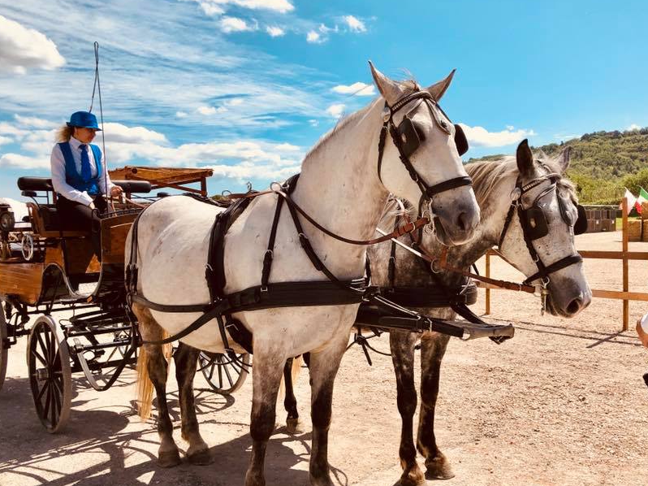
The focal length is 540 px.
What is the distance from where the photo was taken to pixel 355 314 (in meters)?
3.49

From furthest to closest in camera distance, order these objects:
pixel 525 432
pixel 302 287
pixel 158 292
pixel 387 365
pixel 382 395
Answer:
pixel 387 365
pixel 382 395
pixel 525 432
pixel 158 292
pixel 302 287

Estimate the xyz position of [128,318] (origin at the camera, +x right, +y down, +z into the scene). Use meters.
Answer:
(-1.86, 0.72, 5.19)

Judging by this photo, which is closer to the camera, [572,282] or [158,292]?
[572,282]

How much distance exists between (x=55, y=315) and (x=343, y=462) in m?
9.75

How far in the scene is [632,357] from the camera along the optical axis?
7.27 meters

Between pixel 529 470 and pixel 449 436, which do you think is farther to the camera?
pixel 449 436

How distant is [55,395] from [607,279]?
13.7m

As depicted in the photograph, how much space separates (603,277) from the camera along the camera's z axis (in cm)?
1485

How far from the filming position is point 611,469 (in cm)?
413

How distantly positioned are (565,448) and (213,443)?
318cm

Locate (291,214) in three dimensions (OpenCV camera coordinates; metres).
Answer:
(-0.20, -0.18, 3.40)

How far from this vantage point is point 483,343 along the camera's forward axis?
8.37m

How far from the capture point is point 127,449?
4.93 metres

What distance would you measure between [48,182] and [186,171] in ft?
5.37

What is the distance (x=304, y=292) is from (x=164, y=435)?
2.38 metres

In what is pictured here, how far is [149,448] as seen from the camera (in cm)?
499

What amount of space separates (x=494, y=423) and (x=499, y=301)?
7.63 meters

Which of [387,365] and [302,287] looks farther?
[387,365]

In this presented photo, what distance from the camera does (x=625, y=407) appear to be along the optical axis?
5400 mm

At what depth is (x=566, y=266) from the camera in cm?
343

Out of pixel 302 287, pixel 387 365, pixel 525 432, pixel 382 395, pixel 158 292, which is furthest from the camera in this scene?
pixel 387 365

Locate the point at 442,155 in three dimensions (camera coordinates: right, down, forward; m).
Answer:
(0.62, -0.46, 2.80)
